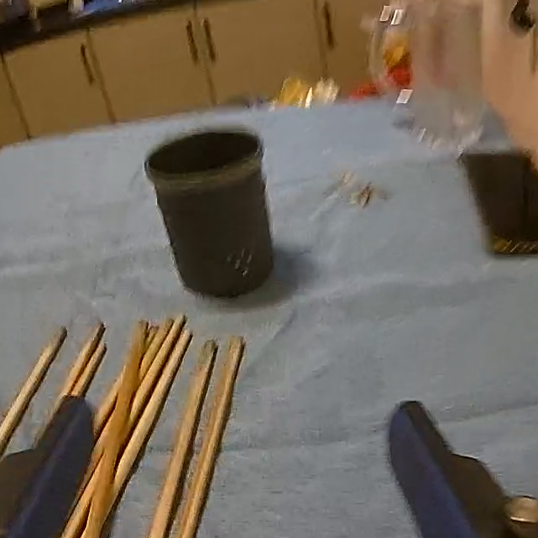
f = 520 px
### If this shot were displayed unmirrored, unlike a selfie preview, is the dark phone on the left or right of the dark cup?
right

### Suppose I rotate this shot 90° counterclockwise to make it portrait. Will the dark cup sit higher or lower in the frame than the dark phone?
lower

